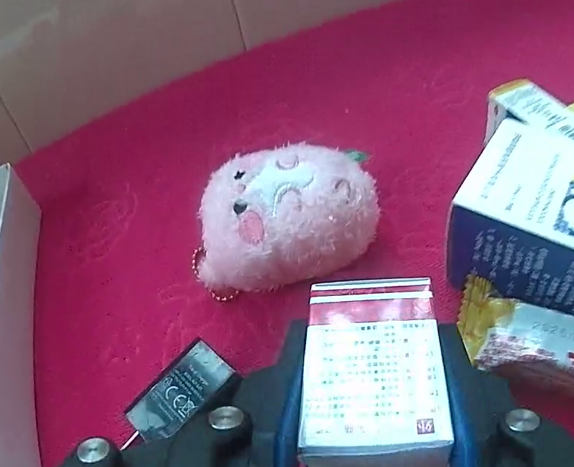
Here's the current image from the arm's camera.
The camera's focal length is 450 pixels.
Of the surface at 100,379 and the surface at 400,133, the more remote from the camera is the surface at 400,133.
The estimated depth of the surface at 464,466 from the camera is 7.1 cm.
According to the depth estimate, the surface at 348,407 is 9.2 cm from the camera.
